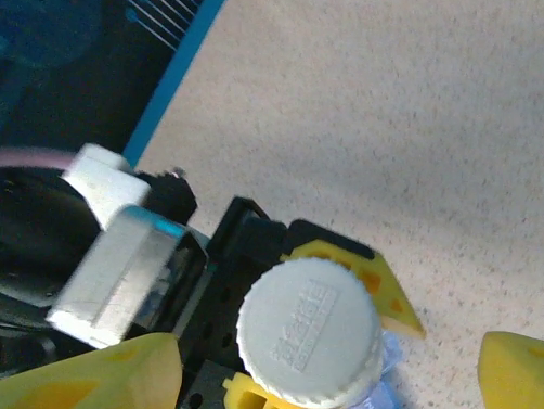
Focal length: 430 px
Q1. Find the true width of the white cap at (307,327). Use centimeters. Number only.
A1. 4.0

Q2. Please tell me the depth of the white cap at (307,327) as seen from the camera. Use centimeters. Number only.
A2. 11.8

